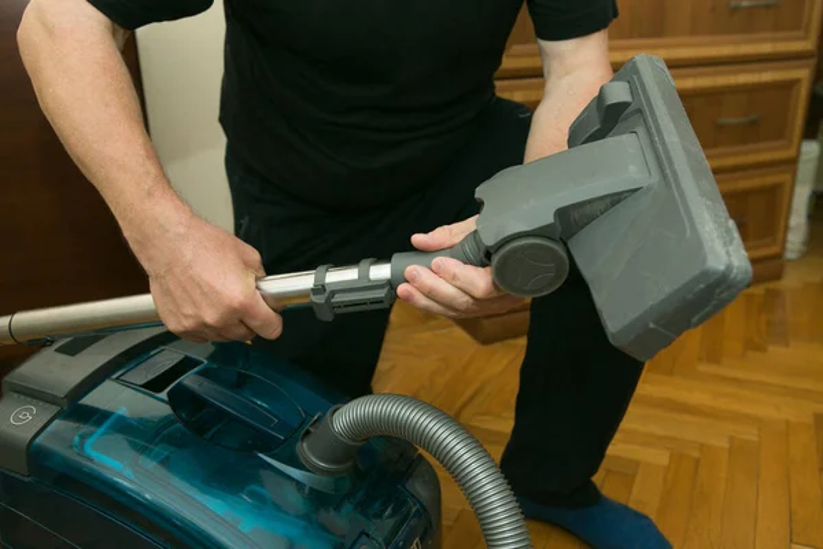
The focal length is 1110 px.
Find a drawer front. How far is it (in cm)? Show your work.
Location: (727, 110)
Opposite edges: (497, 88), (804, 115)
Size in the image = √((804 - 497)² + (115 - 88)²) = 308 px
Actual size ≈ 47.5 cm
Depth = focal length × actual size / size in the image = 1110 × 47.5 / 308 = 171.2 cm
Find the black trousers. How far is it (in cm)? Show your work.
Location: (354, 342)
Opposite edges: (227, 153), (613, 433)
Size in the image = √((613 - 227)² + (433 - 153)²) = 477 px
Actual size ≈ 47.6 cm
Depth = focal length × actual size / size in the image = 1110 × 47.6 / 477 = 110.8 cm
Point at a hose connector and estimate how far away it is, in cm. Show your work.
Location: (327, 448)
Opposite edges: (317, 423), (339, 475)
Size in the image = √((339 - 317)² + (475 - 423)²) = 56 px
Actual size ≈ 4.5 cm
Depth = focal length × actual size / size in the image = 1110 × 4.5 / 56 = 89.2 cm
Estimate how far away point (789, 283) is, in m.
1.868
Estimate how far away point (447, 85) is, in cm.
105.7
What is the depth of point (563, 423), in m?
1.048
